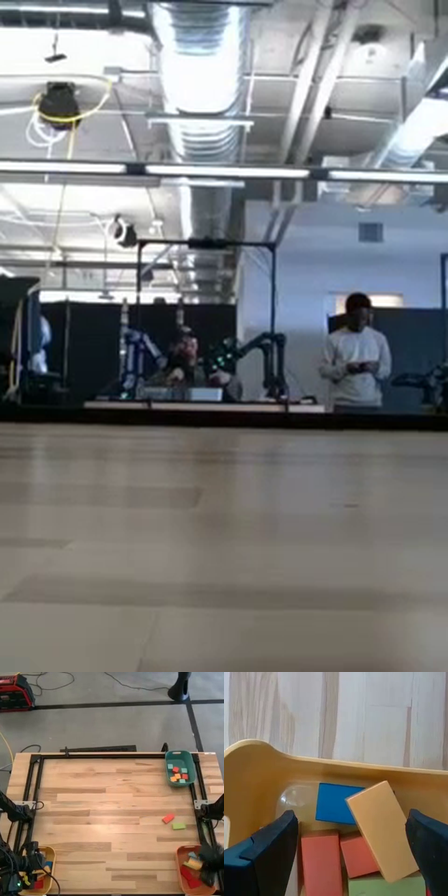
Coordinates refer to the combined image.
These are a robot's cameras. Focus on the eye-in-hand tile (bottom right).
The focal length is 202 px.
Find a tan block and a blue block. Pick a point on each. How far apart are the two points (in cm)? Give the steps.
Tan block: at (382, 830), depth ≈ 13.9 cm
Blue block: at (340, 803), depth ≈ 16.5 cm
Offset across the image ≈ 3.2 cm
Depth offset = 16.5 - 13.9 = 2.6 cm
Straight-line distance = sqrt(offset across the image^2 + depth offset^2) = sqrt(3.2^2 + 2.6^2) = 4.1 cm
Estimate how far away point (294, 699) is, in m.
0.20
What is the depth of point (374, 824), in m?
0.14
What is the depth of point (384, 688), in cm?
19.8
